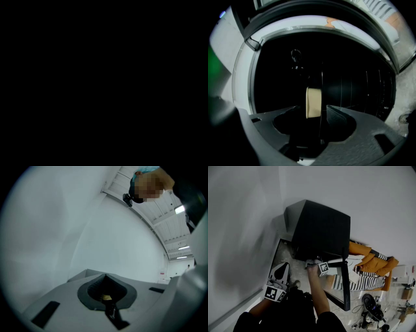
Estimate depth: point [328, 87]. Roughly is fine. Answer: 0.33 m.
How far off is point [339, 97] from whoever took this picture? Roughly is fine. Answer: 0.33 m.
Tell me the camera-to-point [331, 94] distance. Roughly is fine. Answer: 0.33 m.
